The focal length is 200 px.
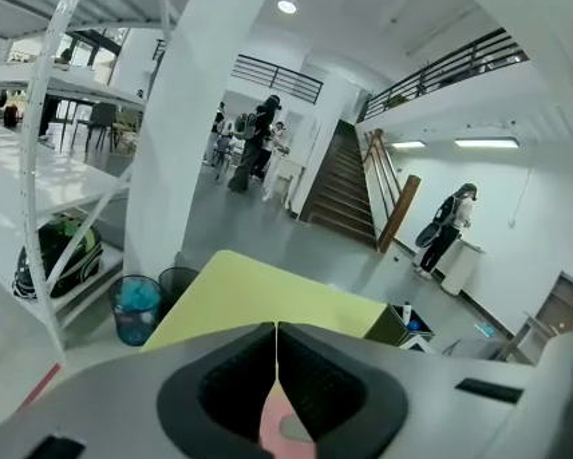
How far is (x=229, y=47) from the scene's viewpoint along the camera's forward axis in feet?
2.213

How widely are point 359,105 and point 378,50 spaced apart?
156.1cm

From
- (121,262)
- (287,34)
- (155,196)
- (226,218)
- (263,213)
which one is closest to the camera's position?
(155,196)

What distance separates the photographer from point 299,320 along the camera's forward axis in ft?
1.381

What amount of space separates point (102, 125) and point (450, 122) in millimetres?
5332

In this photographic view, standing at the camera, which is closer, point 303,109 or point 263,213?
point 263,213

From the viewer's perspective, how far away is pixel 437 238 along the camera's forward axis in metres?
2.586

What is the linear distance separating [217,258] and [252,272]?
0.099 meters

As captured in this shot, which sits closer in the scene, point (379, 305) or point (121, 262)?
point (379, 305)

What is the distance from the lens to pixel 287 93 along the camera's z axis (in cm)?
502.4

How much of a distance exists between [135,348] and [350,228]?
2.939 metres

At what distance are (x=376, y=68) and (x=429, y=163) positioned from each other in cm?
290.6

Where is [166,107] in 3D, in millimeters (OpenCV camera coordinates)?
(-459, -472, 634)

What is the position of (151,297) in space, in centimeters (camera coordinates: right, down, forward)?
(-57.6, 30.1, 75.1)

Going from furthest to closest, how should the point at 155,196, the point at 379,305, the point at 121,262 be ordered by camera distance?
the point at 121,262 → the point at 155,196 → the point at 379,305

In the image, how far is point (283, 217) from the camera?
274.6cm

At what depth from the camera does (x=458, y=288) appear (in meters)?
2.387

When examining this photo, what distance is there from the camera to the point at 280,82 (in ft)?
16.219

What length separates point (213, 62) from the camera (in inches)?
25.67

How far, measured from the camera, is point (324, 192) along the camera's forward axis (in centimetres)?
338.5

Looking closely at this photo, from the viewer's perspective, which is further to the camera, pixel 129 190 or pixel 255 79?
pixel 255 79

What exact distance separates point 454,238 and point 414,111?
91.21 inches

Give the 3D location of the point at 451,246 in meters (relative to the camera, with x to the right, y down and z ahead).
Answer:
(2.567, 0.285, 2.690)
